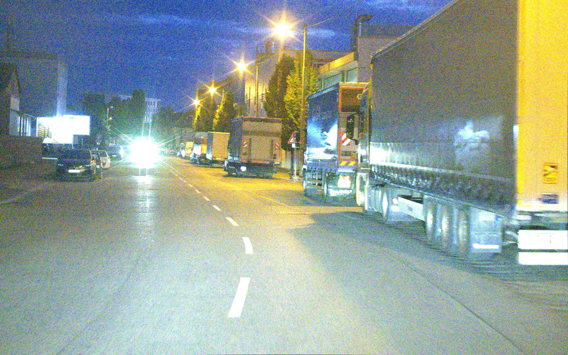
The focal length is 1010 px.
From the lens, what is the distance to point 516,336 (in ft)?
28.6

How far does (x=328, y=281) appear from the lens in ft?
40.5

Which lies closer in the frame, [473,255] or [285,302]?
[285,302]

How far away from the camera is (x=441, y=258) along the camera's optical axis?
50.1ft

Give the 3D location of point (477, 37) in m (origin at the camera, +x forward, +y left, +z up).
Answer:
(14.74, -2.85, 1.97)

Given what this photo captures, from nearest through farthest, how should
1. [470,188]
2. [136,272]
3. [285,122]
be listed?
[136,272] < [470,188] < [285,122]

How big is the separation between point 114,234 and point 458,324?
1039 cm

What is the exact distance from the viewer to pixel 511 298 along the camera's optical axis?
36.3ft

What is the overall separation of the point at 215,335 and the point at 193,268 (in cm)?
498

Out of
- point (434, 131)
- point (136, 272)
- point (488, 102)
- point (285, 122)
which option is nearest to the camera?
point (136, 272)

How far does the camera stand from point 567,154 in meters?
12.0

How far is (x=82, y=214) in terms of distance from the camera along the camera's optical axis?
24467mm

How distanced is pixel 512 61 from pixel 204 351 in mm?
6383

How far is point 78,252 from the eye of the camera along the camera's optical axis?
15473 millimetres

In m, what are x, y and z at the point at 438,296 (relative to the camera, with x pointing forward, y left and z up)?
(11.13, -1.72, -1.34)

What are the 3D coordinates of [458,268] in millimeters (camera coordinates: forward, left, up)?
(13913, -2425, -1293)

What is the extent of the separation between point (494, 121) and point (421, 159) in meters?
7.09

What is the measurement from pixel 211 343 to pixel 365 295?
316cm

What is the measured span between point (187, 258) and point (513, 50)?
218 inches

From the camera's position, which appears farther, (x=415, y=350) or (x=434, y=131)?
(x=434, y=131)

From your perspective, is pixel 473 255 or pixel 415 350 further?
pixel 473 255

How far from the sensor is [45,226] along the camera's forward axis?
20.8 meters

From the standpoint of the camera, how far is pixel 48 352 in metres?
7.81
